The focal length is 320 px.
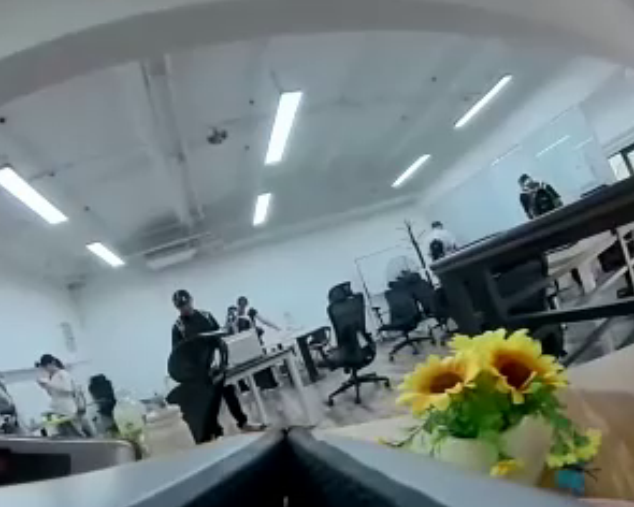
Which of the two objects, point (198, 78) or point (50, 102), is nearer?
point (50, 102)

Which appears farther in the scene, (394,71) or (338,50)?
(394,71)

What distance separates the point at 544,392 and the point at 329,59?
4.062 meters

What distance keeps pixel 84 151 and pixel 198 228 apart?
2802mm

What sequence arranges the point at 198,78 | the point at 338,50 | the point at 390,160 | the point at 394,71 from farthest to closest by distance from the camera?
the point at 390,160
the point at 394,71
the point at 338,50
the point at 198,78

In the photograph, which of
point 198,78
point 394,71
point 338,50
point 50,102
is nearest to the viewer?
point 50,102

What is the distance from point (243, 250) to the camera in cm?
576.5

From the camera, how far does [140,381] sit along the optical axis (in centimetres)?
485.2

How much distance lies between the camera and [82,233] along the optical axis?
4.260 meters

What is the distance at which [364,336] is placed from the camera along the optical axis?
3.142 metres

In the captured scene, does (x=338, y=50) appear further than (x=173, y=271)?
No

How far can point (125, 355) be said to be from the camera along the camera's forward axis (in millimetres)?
4910

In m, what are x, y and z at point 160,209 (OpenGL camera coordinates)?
(-2.558, 0.747, -4.946)

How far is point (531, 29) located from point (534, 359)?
8.105ft

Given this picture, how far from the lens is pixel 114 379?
4.761m

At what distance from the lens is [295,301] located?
567.0cm

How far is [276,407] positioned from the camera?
373.2 centimetres

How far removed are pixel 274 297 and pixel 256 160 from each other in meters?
2.360

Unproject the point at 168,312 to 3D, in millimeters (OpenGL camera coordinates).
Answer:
(-2602, -1029, -5286)

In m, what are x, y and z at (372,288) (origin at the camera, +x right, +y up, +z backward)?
(1.049, -0.661, -6.017)

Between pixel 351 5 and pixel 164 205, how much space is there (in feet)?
14.620

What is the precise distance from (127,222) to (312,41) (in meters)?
3.913

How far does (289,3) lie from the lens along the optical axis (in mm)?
1125
